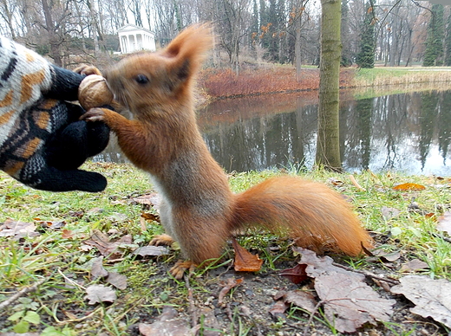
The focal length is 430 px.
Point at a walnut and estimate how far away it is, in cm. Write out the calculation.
Location: (94, 92)
Edge pixels: (83, 79), (104, 104)
Span in the image = sqrt((104 - 83)^2 + (104 - 79)^2) = 33 px
True span ≈ 3.5 cm
Depth = focal length * true span / span in the image = 430 * 3.5 / 33 = 45.6 cm
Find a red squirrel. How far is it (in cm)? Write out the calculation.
Location: (200, 173)
Edge pixels: (109, 72), (356, 254)
Span in the image = sqrt((356 - 109)^2 + (254 - 72)^2) = 307 px
True span ≈ 35.2 cm
Depth = focal length * true span / span in the image = 430 * 35.2 / 307 = 49.3 cm
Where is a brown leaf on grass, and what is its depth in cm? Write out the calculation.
Location: (344, 294)
Edge pixels: (293, 248), (387, 320)
Span in the image = sqrt((387 - 293)^2 + (320 - 248)^2) = 118 px
True span ≈ 10.9 cm
Depth = focal length * true span / span in the image = 430 * 10.9 / 118 = 39.7 cm
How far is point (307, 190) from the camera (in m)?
0.498
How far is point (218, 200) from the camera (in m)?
0.501
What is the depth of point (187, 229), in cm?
48.3
